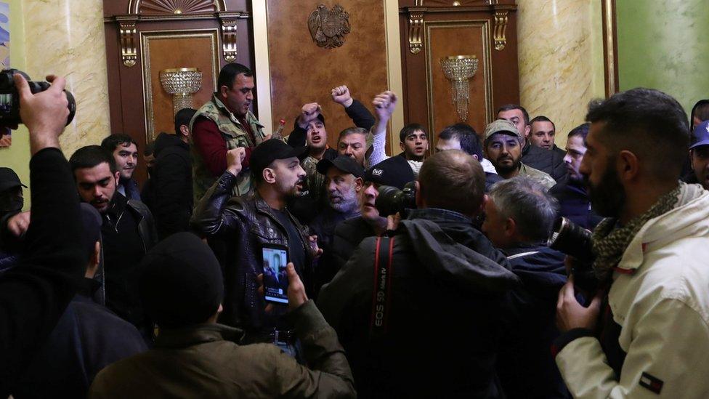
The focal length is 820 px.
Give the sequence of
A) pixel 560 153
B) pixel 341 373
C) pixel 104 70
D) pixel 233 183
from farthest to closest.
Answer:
pixel 104 70 → pixel 560 153 → pixel 233 183 → pixel 341 373

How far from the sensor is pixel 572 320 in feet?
6.57

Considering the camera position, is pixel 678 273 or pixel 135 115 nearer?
pixel 678 273

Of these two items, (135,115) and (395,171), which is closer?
(395,171)

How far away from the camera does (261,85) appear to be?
8.38m

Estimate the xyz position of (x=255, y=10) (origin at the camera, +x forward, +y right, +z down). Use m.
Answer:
(8.34, -1.01, -1.92)

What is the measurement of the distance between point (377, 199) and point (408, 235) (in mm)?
781

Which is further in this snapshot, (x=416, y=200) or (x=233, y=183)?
(x=233, y=183)

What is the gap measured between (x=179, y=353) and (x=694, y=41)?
6954mm

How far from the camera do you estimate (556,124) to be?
8.09 meters

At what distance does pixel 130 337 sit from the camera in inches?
90.7

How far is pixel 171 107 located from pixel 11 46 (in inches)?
66.2

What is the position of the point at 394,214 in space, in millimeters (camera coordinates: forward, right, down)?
(3414, 165, 63)

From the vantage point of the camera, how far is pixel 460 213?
2635mm

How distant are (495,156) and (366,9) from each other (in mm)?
3818

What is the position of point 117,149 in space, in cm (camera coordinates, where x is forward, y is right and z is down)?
(596, -172, -36)

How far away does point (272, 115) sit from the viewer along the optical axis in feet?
27.7

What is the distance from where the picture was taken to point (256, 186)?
425 cm

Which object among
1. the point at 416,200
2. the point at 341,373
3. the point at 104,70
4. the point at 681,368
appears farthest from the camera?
the point at 104,70

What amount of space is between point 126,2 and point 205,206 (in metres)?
5.04

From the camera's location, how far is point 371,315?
2447mm

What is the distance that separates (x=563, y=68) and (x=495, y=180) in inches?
159

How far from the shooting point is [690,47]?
7629mm
